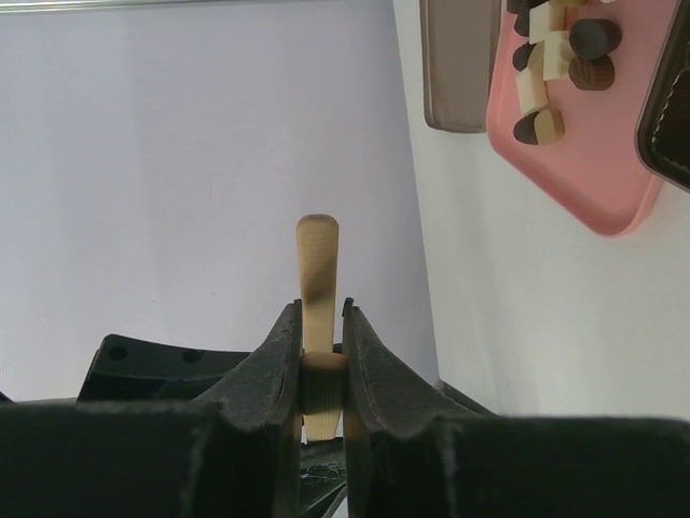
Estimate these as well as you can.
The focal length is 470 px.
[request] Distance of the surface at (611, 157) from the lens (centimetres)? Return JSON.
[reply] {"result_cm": 34.0}
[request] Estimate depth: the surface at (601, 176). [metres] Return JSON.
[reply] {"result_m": 0.352}
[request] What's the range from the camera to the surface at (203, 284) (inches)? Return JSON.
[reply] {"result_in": 30.1}
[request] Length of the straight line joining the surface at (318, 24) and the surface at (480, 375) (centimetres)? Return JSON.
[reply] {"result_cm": 63.1}
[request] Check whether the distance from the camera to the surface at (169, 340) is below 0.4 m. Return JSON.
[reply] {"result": false}
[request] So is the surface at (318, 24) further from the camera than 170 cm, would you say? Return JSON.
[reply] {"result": false}
